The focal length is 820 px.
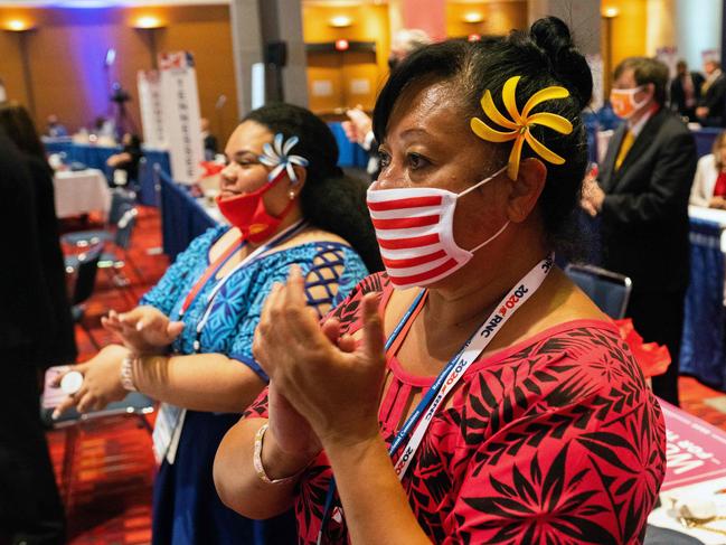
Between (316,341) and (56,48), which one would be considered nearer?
(316,341)

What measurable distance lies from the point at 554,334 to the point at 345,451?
27 cm

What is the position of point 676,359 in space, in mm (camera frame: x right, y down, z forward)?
(1358, 378, 3576)

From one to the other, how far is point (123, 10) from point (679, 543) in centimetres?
1889

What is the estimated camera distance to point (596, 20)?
1.71m

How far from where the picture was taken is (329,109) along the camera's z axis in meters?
18.0

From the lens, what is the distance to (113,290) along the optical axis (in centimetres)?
718

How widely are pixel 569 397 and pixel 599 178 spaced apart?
3.07m

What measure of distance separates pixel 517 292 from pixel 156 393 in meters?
1.09

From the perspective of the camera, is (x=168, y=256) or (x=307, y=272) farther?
(x=168, y=256)

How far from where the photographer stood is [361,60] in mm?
18141

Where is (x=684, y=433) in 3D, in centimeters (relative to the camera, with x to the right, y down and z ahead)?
(74, 37, 190)

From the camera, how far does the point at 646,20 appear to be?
1991 centimetres

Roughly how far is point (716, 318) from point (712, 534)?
9.50 ft

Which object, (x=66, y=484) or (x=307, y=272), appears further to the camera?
(x=66, y=484)

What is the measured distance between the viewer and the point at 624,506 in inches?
32.1

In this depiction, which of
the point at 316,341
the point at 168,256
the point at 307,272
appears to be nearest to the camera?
the point at 316,341

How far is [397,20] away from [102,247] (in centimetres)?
1038

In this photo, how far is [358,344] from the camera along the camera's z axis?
93cm

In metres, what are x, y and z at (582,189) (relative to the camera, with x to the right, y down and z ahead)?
(0.29, -0.11, 1.08)

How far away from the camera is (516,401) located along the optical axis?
87cm

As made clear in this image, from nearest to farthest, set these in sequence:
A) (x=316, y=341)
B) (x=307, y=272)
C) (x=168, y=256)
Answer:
(x=316, y=341), (x=307, y=272), (x=168, y=256)

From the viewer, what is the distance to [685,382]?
4.34 m
